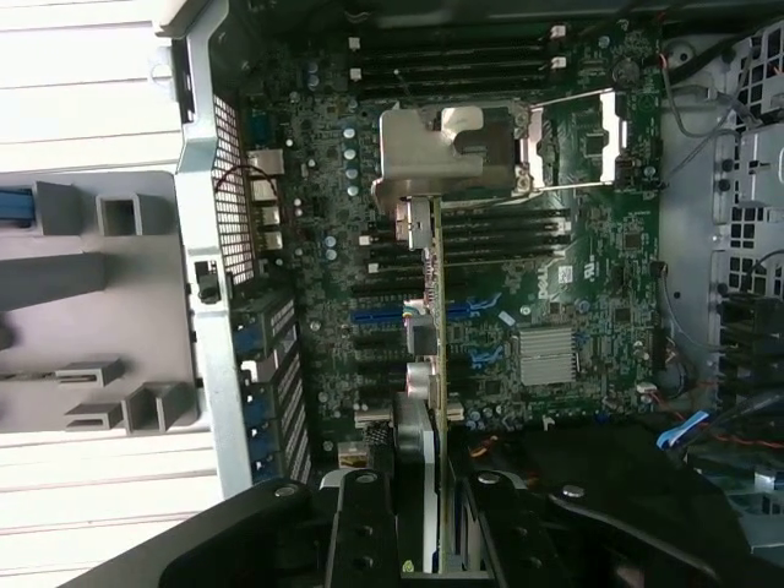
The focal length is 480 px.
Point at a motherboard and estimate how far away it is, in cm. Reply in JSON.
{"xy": [545, 281], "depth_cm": 37.7}
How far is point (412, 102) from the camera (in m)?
0.351
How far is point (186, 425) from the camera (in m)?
0.401
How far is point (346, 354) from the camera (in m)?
0.382
